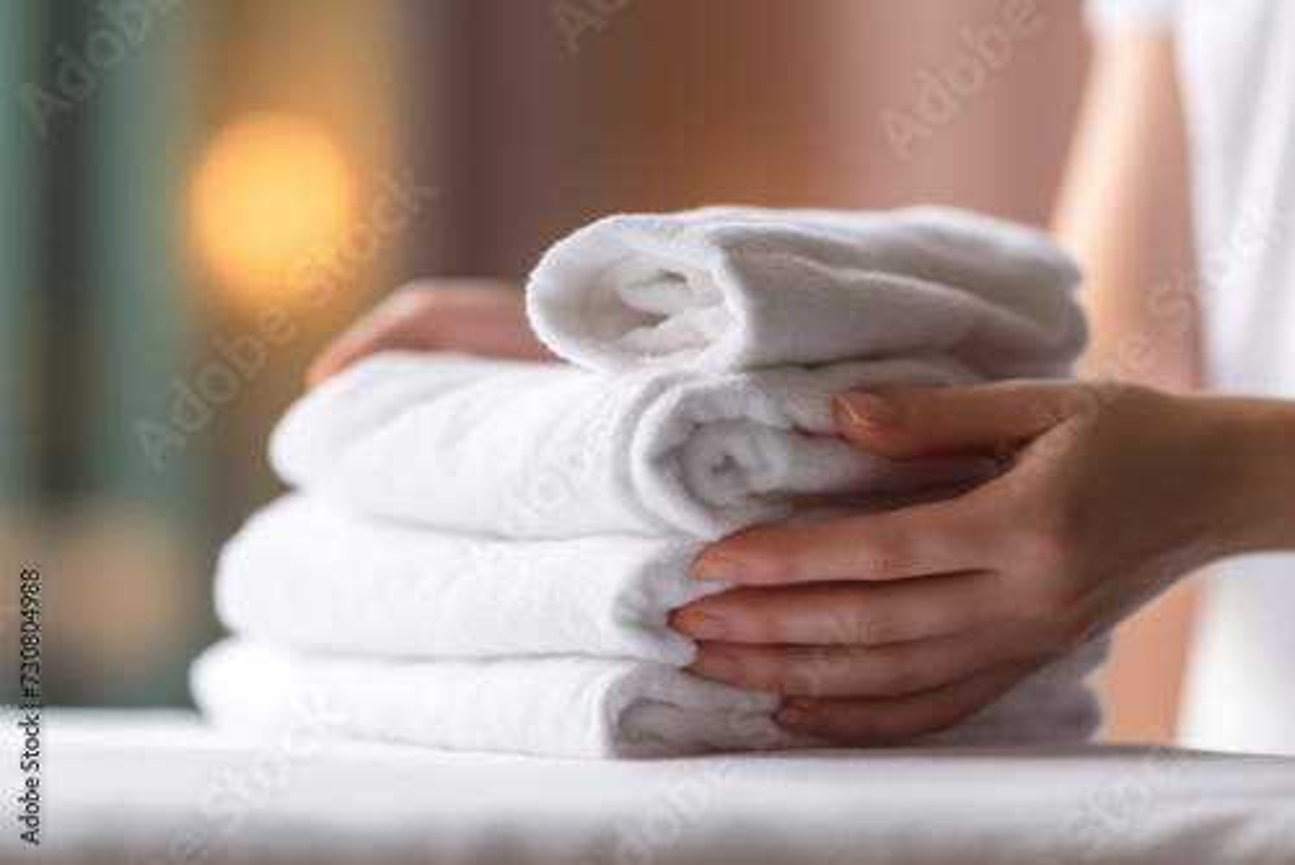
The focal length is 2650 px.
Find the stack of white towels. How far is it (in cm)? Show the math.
Position in the image: (620, 480)
Endpoints: (192, 682), (1070, 270)
Apparent size = sqrt((1070 - 192)^2 + (682 - 270)^2) = 970 px
Real size ≈ 31.0 cm
Distance = focal length * real size / apparent size = 2650 * 31.0 / 970 = 84.7 cm
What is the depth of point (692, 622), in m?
0.81
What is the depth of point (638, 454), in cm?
78.7
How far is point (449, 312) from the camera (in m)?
1.12
